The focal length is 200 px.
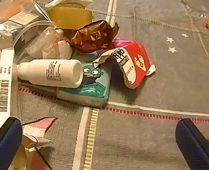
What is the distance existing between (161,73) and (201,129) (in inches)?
4.10

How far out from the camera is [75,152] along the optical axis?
184 mm

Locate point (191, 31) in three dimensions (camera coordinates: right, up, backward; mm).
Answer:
(199, 117, -408)

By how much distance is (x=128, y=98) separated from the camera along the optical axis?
0.24 metres

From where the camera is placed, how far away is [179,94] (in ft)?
0.86

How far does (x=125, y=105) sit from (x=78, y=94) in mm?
58

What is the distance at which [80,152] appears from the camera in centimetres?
18.4

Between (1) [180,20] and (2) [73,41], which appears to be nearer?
(2) [73,41]

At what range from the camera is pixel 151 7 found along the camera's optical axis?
18.32 inches

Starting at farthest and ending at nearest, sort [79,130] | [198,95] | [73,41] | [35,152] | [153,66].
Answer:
[153,66], [198,95], [73,41], [79,130], [35,152]

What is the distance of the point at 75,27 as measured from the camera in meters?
0.26

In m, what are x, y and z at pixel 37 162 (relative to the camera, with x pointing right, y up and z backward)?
(-0.061, -0.074, -0.168)

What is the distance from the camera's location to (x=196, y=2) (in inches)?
19.46

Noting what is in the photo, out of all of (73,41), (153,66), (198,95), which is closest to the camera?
(73,41)

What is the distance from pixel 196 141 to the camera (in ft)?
0.29

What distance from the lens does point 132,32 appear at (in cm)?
35.7

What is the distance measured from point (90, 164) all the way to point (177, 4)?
516 millimetres

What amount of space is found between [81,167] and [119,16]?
0.32 metres

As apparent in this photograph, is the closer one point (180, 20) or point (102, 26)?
point (102, 26)

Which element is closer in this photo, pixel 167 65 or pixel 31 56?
pixel 31 56

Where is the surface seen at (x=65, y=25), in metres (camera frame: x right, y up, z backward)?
(-0.053, 0.079, -0.256)

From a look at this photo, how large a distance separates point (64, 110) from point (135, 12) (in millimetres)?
303

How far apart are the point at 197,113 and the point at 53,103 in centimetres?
18.2
